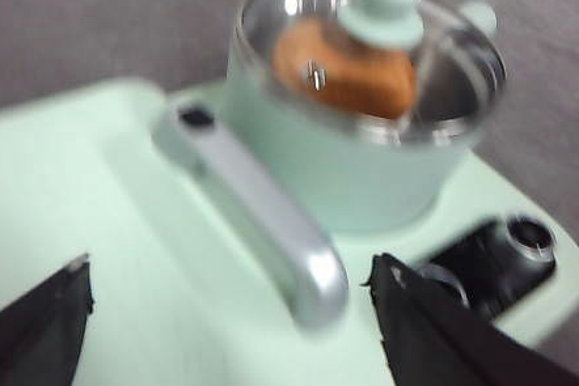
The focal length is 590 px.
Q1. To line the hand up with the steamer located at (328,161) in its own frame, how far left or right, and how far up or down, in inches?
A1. Right by 1.9 inches / down by 2.1 inches

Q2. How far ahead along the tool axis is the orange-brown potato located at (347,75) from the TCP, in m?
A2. About 0.225 meters

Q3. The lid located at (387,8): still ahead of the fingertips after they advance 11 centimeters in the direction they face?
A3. Yep

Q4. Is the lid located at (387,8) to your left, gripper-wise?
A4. Nope

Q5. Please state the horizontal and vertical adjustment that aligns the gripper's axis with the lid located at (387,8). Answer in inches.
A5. Right by 3.2 inches / up by 0.9 inches

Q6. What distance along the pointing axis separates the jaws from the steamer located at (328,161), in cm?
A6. About 18.1 centimeters

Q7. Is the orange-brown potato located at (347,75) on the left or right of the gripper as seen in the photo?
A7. Right

